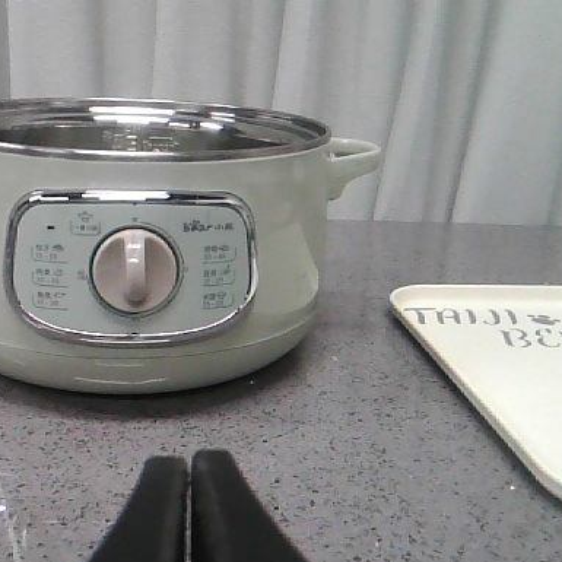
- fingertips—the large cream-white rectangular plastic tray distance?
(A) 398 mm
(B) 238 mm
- A
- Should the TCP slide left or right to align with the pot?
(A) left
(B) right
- A
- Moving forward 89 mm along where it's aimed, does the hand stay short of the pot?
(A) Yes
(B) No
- A
